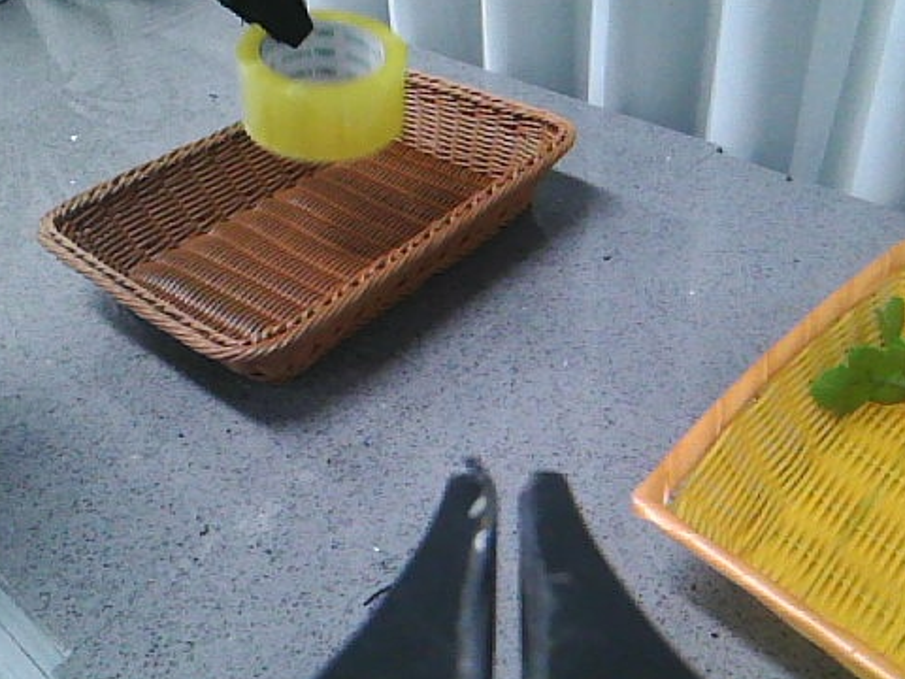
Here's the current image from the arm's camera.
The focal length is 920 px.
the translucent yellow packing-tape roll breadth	10.5 cm
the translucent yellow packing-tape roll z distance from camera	58.2 cm
